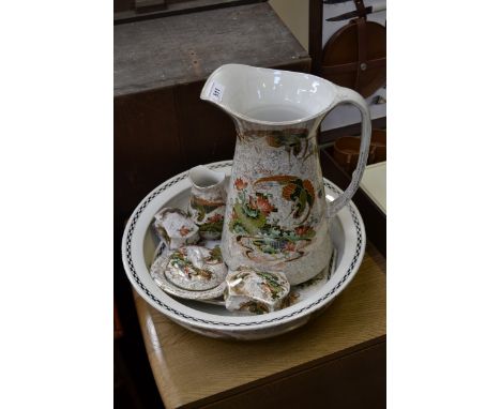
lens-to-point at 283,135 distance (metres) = 1.25
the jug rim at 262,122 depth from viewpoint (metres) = 1.23
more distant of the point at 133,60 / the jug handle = point at 133,60
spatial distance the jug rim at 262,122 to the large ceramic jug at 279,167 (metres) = 0.08
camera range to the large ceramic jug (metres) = 1.28
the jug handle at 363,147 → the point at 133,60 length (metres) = 0.46
